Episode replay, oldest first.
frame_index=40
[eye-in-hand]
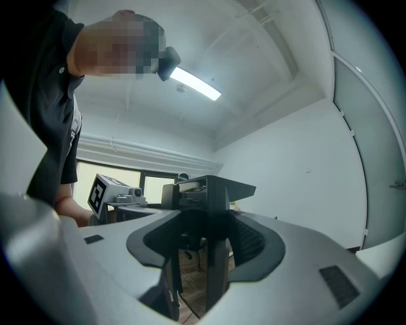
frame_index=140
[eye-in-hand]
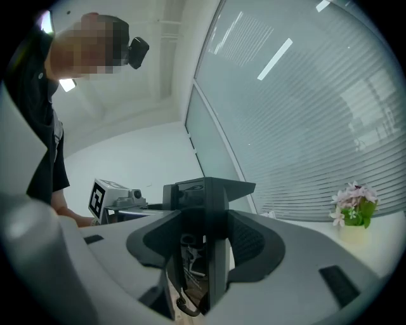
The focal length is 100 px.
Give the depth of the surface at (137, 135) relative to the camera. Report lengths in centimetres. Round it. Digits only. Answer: 162
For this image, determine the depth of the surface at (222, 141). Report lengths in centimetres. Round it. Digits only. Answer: 90
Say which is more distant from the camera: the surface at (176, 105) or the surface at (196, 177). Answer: surface at (176, 105)
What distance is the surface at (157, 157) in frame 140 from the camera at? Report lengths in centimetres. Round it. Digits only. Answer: 159
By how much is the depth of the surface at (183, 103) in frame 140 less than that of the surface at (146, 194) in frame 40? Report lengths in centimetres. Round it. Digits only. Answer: 62
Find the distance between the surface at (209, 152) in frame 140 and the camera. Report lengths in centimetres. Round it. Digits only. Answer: 123
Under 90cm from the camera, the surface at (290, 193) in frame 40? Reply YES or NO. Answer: NO.
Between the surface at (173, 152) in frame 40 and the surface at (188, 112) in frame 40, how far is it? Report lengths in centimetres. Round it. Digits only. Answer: 139
